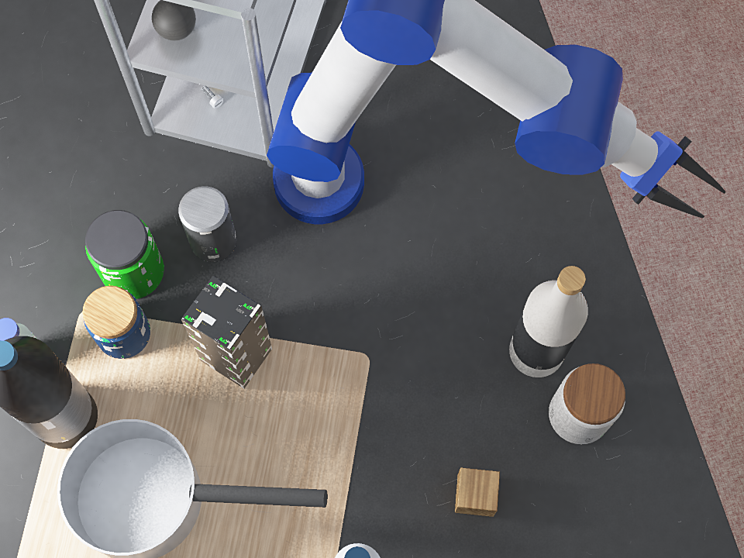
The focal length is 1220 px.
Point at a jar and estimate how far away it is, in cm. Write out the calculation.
Location: (116, 322)
Edge pixels: (93, 337), (140, 306)
Size in the image = sqrt((140 - 93)**2 + (337 - 306)**2) = 56 px
Physical size ~ 7.2 cm
Depth = focal length * physical size / size in the image = 1220 * 7.2 / 56 = 156.9 cm
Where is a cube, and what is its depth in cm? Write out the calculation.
Location: (477, 492)
Edge pixels: (475, 514), (479, 469)
Size in the image = sqrt((479 - 475)**2 + (514 - 469)**2) = 45 px
Physical size ~ 5.7 cm
Depth = focal length * physical size / size in the image = 1220 * 5.7 / 45 = 154.5 cm
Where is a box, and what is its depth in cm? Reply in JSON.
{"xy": [228, 332], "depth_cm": 148.5}
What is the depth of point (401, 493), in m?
1.616
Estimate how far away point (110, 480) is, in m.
1.613
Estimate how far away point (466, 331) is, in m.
1.690
